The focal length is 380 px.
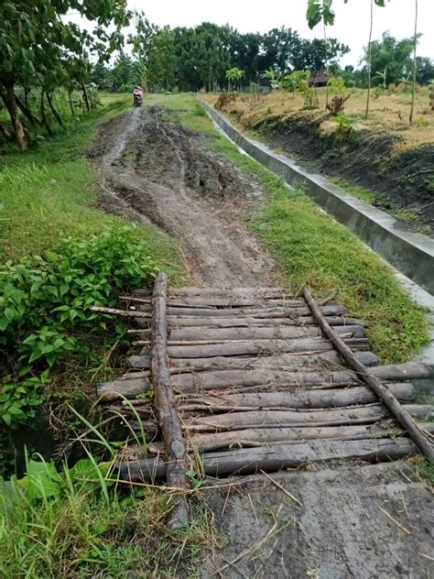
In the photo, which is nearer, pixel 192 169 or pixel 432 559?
pixel 432 559

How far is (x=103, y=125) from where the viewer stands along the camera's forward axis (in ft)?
52.5

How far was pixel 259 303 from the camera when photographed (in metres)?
4.48

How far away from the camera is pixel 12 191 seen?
6.49m

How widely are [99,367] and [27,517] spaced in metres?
1.71

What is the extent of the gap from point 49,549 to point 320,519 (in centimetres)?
156

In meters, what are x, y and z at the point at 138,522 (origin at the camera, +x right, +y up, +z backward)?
(-0.46, -1.37, -2.24)

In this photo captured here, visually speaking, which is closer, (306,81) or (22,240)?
(22,240)

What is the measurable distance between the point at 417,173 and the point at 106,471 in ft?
23.6

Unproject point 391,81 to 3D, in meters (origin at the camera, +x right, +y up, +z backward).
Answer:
(15.50, 18.51, -33.91)

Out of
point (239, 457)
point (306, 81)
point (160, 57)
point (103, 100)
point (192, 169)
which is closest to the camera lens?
point (239, 457)

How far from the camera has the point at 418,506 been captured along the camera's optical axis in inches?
96.3

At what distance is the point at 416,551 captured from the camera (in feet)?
7.25

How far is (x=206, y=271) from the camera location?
5203 mm

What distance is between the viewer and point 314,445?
2793mm

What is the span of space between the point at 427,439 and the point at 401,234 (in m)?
3.83

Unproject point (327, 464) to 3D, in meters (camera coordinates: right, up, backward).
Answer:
(0.78, -1.23, -2.70)

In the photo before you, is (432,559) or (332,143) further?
(332,143)

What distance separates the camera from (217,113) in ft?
67.6

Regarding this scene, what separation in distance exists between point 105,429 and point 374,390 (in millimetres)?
2363

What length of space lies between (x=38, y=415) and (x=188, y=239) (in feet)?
10.8

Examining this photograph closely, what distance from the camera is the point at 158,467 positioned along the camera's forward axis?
8.38 ft

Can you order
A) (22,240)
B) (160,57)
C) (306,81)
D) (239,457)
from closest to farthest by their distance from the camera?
(239,457)
(22,240)
(306,81)
(160,57)
